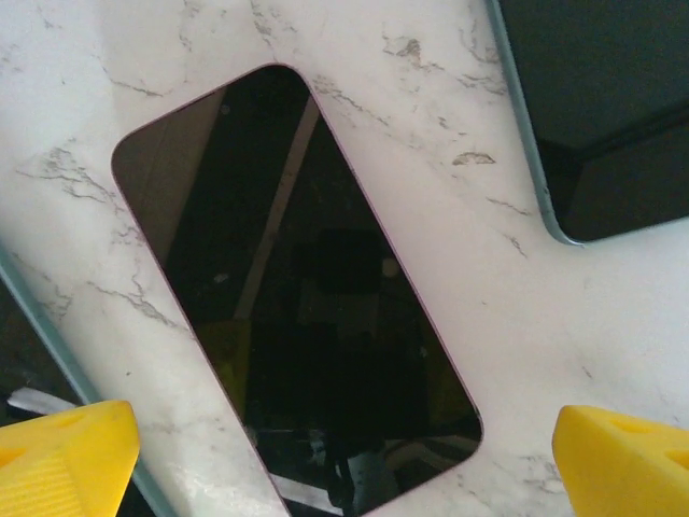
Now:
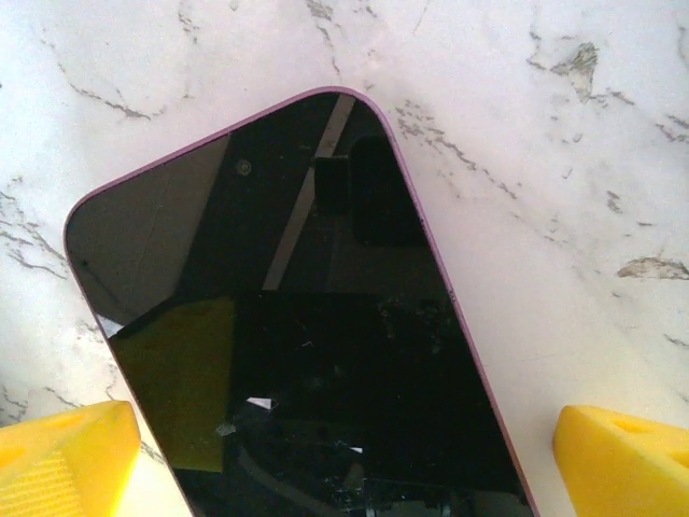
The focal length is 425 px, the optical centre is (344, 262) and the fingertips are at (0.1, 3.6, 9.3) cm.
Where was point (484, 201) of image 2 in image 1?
[370, 128]
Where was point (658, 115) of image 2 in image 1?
[457, 74]
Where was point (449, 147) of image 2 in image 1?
[345, 99]
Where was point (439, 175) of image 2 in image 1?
[342, 115]
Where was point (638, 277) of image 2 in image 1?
[465, 164]
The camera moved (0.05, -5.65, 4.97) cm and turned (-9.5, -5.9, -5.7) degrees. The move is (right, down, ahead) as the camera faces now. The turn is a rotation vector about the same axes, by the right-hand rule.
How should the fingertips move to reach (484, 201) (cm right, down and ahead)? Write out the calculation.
Same point in image 1: (370, 128)
Lens distortion: small
With the camera's turn undone = (370, 128) rotated by (9.5, 5.9, 5.7) degrees = (436, 49)
Disparity in y = 49 − 201 = -152 px
Pixels from centre = 49 − 262 = -213 px
Depth = (focal length × move down − pixels from centre × move ahead) ÷ disparity = (425 × (-5.65) − (-213) × 4.97) ÷ (-152) = (-2401.25 − (-1058.61)) ÷ (-152) = -1342.64 ÷ (-152) = 8.8 cm
Right of the camera = (x − centre x) × depth ÷ focal length = (484 − 344) × 8.8 ÷ 425 = 2.9 cm
Down from the camera = (y − centre y) × depth ÷ focal length = (201 − 262) × 8.8 ÷ 425 = -1.3 cm
Offset = (right, down, depth) − fingertips = (2.9, -1.3, 8.8) − (0.1, 3.6, 9.3) = (2.8, -4.9, -0.5) cm
Is that point where the fingertips would close? no
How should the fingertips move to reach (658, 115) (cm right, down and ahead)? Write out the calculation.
Same point in image 1: (457, 74)
Lens distortion: small
With the camera's turn undone = (457, 74) rotated by (9.5, 5.9, 5.7) degrees = (543, -11)
Disparity in y = -11 − 115 = -126 px
Pixels from centre = -11 − 262 = -273 px
Depth = (focal length × move down − pixels from centre × move ahead) ÷ disparity = (425 × (-5.65) − (-273) × 4.97) ÷ (-126) = (-2401.25 − (-1356.81)) ÷ (-126) = -1044.44 ÷ (-126) = 8.3 cm
Right of the camera = (x − centre x) × depth ÷ focal length = (658 − 344) × 8.3 ÷ 425 = 6.1 cm
Down from the camera = (y − centre y) × depth ÷ focal length = (115 − 262) × 8.3 ÷ 425 = -2.9 cm
Offset = (right, down, depth) − fingertips = (6.1, -2.9, 8.3) − (0.1, 3.6, 9.3) = (6.0, -6.5, -1.0) cm
Is that point where the fingertips would close? no
